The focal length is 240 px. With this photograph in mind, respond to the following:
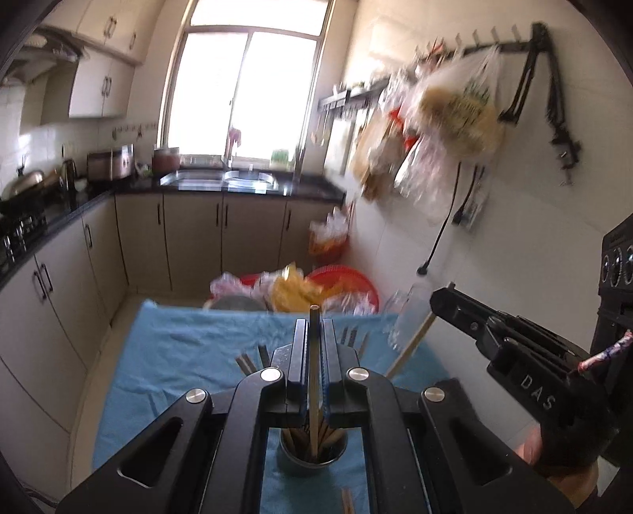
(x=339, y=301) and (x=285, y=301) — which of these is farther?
(x=339, y=301)

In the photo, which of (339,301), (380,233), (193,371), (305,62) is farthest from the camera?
(305,62)

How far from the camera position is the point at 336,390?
0.073 metres

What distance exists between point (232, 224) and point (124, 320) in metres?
0.963

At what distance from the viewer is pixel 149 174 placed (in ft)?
4.445

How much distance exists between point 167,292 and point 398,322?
156.1cm

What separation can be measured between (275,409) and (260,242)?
1433 millimetres

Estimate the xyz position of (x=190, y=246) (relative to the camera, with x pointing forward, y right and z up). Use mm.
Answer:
(1355, -761, 107)

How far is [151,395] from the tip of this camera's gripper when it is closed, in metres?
0.374

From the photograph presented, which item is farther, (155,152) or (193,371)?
(155,152)

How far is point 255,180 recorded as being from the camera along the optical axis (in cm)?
149.0

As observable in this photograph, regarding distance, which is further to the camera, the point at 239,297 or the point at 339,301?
the point at 339,301

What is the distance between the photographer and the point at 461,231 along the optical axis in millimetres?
596

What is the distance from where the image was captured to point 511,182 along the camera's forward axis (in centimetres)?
42.1

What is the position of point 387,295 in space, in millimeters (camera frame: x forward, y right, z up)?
(954, 297, -132)

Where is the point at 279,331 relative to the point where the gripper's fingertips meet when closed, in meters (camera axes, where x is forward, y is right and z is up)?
(0.386, -0.077, -0.115)

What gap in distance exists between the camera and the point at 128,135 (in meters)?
1.279

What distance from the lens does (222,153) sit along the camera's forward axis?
66.52 inches

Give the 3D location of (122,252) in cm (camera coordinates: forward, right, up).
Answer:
(124.1, -127.1, 7.1)

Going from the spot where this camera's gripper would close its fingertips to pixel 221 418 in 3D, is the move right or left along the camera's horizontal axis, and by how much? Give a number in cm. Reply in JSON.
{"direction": "left", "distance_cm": 3.0}

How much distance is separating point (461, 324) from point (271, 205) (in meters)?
1.330

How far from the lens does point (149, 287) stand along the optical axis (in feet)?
4.670

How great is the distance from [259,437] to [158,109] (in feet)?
6.812

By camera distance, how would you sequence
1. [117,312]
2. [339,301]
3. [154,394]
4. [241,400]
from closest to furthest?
[241,400]
[154,394]
[339,301]
[117,312]

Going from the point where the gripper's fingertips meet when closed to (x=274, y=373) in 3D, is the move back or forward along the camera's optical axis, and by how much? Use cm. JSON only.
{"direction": "back", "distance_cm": 5.2}

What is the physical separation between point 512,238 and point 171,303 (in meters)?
1.776

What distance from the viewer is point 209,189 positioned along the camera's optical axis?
1.217m
